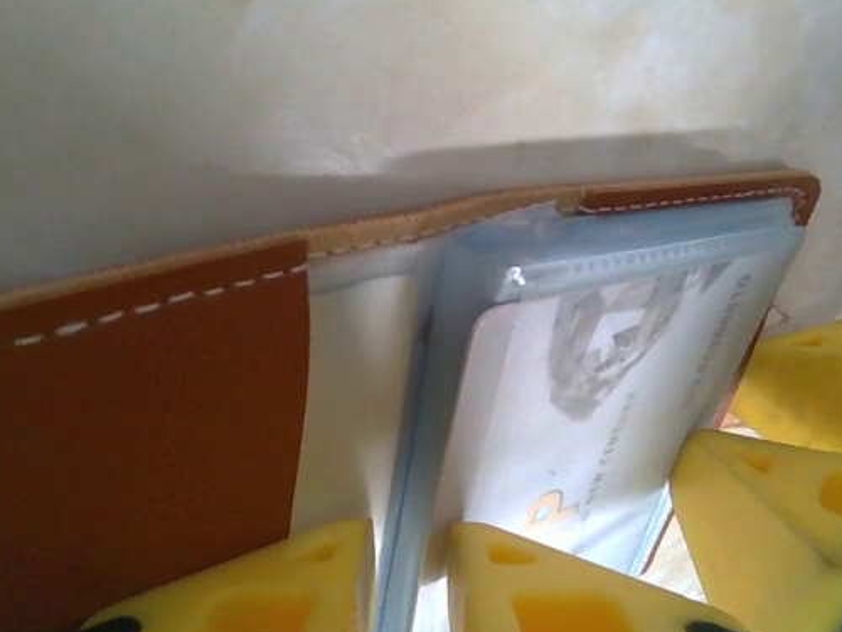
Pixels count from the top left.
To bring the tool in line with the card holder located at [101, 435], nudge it left.
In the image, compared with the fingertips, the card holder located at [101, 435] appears higher.
